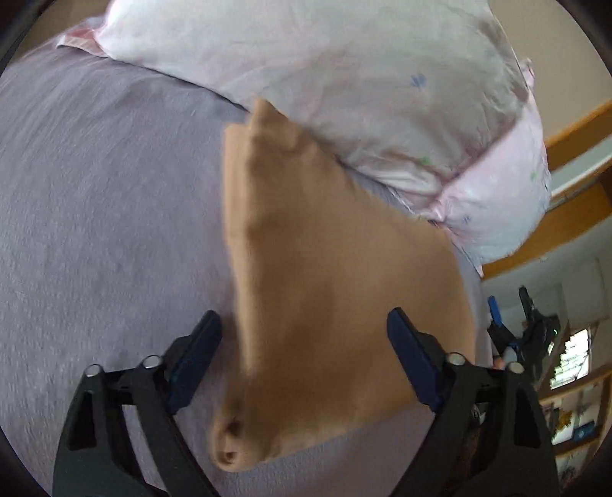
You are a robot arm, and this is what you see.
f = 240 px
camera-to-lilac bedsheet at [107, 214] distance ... 100 millimetres
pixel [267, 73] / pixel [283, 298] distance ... 173 millimetres
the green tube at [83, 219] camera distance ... not in frame
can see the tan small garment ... yes
